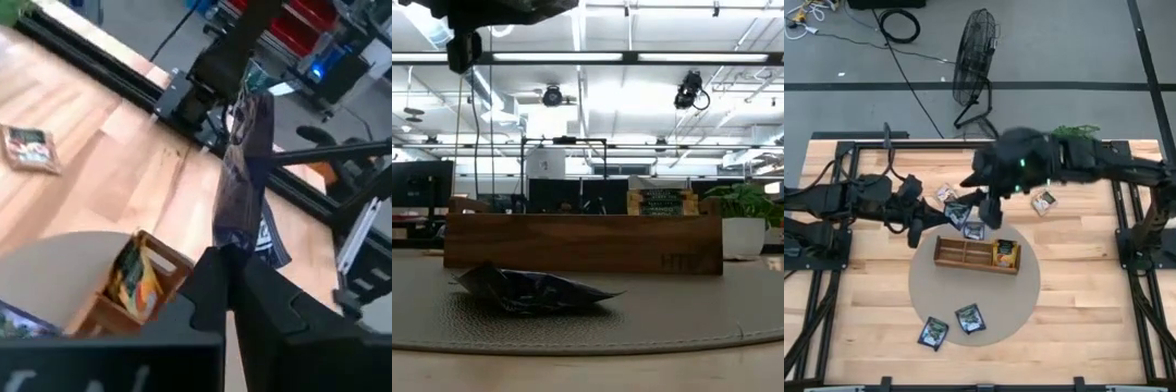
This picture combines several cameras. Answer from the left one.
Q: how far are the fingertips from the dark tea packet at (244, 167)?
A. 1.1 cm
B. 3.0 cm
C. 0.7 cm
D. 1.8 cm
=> B
